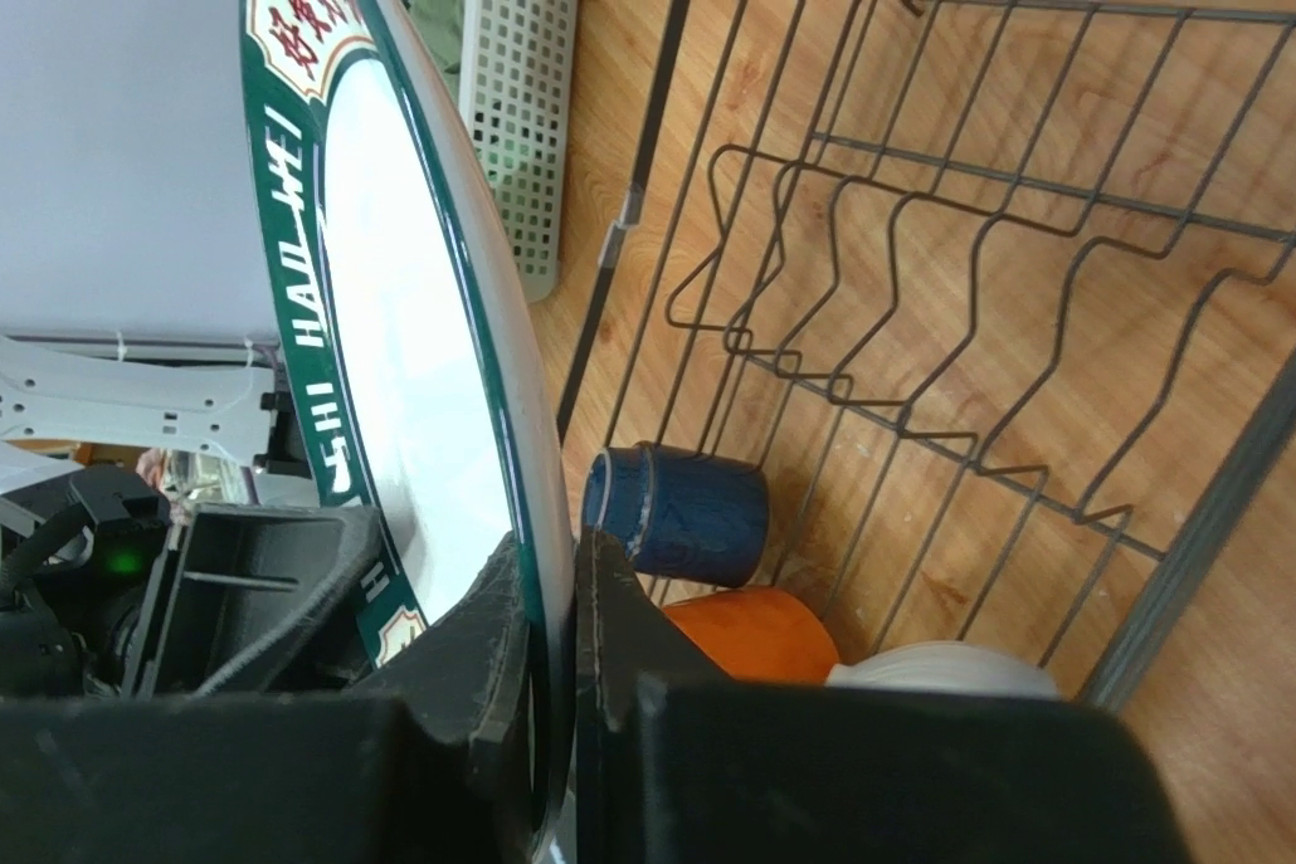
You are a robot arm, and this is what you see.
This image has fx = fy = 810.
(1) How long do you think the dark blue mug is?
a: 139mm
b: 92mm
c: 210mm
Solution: b
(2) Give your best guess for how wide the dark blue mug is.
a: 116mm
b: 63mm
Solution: b
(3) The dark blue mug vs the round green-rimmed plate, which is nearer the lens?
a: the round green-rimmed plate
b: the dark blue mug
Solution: a
